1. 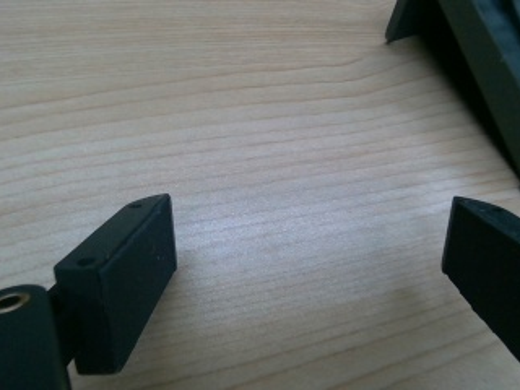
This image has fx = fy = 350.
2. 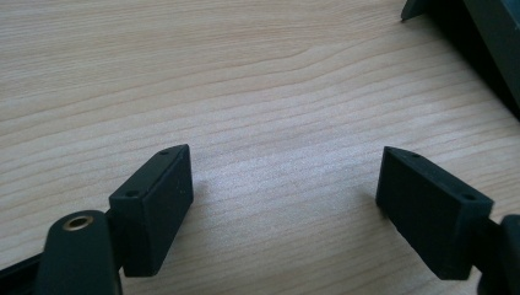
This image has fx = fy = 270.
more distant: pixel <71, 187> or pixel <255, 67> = pixel <255, 67>
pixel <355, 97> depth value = 5.2 inches
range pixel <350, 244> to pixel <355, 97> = 2.8 inches
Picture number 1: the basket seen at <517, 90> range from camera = 4.8 inches
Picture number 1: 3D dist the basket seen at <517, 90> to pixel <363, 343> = 4.2 inches
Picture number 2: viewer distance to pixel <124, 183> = 2.6 inches
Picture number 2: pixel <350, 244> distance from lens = 3.9 inches
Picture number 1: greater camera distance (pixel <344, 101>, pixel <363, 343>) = pixel <344, 101>
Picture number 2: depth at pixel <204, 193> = 4.2 inches
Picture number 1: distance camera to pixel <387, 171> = 5.1 inches
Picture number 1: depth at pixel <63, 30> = 6.1 inches
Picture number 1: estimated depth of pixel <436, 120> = 5.7 inches
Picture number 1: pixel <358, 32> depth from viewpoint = 6.7 inches
